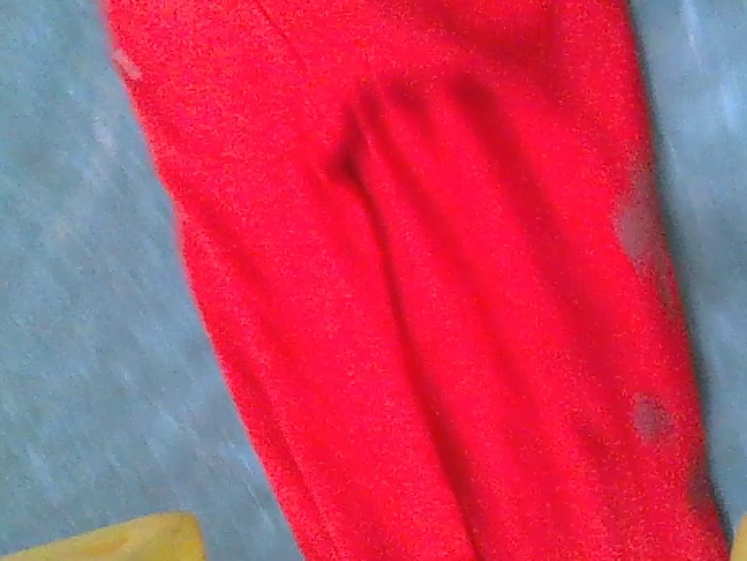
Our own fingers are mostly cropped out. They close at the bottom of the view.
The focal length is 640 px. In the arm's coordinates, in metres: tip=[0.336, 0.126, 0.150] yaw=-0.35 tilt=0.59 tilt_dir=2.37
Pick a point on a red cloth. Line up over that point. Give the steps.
Red cloth: pixel (391, 109)
Spot straight below the gripper: (680, 337)
Error right in the picture ~ -0.104 m
Error up in the picture ~ 0.072 m
Picture right, in the arm's axes = (cos(yaw), sin(yaw)) = (cos(-0.35), sin(-0.35)) = (0.939, -0.343)
Picture up, in the arm's axes = (-sin(yaw), cos(yaw)) = (0.343, 0.939)
Move = error right * picture right + error up * picture up = -0.104 * (0.939, -0.343) + 0.072 * (0.343, 0.939) = (-0.073, 0.103) m
Target = tip + move = (0.336, 0.126) + (-0.073, 0.103) = (0.263, 0.229) m
Length of the move = sqrt((-0.073)**2 + 0.103**2) = 0.126 m
Lined up before the move (within 0.02 m)? 0.126 >= 0.02, so no
